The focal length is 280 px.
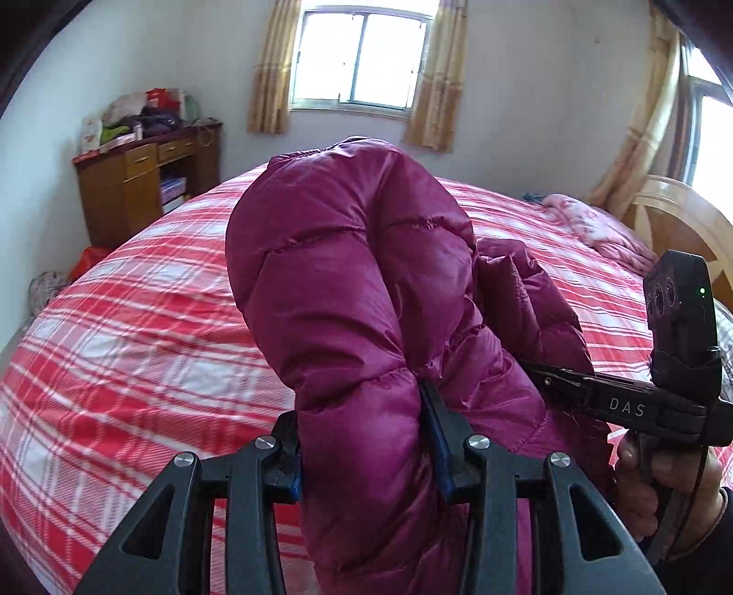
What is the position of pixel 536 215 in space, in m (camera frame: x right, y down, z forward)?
(0.687, -0.401, 0.968)

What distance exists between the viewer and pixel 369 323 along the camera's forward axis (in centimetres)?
9.5

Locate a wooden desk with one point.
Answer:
(138, 183)

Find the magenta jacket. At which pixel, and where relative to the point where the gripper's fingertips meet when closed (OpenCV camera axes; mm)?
[358,275], offset (-4, -48, -32)

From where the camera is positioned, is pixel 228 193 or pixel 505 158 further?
pixel 505 158

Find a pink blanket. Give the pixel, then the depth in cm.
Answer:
[596, 229], 75.5 cm

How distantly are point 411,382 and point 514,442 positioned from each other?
0.063 metres

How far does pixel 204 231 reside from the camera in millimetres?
440

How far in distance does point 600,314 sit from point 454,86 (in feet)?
5.660

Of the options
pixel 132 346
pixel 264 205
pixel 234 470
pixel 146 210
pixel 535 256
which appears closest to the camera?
pixel 234 470

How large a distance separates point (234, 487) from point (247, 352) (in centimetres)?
21.6

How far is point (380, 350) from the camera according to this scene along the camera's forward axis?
0.097 m

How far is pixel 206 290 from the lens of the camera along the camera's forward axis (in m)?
0.315

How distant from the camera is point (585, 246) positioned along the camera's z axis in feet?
2.557

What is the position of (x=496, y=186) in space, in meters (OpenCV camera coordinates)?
(0.930, -0.929, 1.774)

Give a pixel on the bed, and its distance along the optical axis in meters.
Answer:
(151, 330), 0.243 meters

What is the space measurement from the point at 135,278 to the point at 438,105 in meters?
1.875

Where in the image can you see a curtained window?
(362, 60)

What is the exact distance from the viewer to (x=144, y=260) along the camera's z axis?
342mm

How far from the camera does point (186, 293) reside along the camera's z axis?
0.990ft

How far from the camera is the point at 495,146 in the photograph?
159.7 centimetres

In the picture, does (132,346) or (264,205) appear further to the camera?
(132,346)
